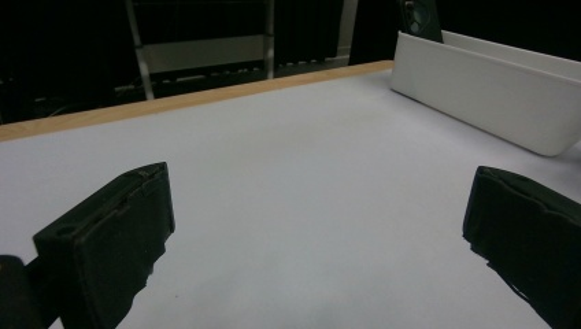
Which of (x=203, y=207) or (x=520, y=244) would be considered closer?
(x=520, y=244)

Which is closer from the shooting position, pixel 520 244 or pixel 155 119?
pixel 520 244

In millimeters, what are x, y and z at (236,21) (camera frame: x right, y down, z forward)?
(-314, -833, 1720)

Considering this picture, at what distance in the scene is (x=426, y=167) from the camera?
0.332 metres

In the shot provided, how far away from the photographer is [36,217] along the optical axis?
0.785 ft

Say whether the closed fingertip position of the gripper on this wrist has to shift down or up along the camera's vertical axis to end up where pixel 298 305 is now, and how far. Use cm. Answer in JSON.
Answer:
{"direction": "down", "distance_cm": 8.4}

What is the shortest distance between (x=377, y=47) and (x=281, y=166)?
1305 millimetres

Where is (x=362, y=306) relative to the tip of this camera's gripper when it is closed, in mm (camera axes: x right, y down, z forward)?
(38, 86, 81)

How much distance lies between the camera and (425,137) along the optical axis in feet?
1.274

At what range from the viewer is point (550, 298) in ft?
0.219

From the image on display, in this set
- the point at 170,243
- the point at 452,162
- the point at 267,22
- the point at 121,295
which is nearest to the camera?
the point at 121,295

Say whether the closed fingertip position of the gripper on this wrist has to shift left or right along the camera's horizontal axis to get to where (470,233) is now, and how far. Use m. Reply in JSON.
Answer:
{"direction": "right", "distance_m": 0.044}

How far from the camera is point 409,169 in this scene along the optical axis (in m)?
0.327

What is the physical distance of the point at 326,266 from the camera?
0.219 meters

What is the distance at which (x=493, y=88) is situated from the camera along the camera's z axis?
14.93 inches

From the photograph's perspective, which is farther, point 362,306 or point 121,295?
point 362,306

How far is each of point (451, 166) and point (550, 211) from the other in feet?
0.979

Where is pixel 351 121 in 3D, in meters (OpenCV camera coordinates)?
(0.085, -0.060, 0.414)

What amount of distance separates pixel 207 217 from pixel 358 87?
1.243 ft

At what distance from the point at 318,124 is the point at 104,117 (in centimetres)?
30.5

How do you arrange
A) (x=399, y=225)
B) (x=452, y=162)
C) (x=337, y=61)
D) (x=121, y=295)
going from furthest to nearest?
1. (x=337, y=61)
2. (x=452, y=162)
3. (x=399, y=225)
4. (x=121, y=295)

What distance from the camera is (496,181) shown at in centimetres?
7.8

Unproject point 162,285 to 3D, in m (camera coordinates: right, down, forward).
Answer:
(-0.086, 0.081, 0.198)

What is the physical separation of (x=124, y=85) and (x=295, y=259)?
177.8cm

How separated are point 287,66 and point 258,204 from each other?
2375 millimetres

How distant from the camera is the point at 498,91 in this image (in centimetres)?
37.6

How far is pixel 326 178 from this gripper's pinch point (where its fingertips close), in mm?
193
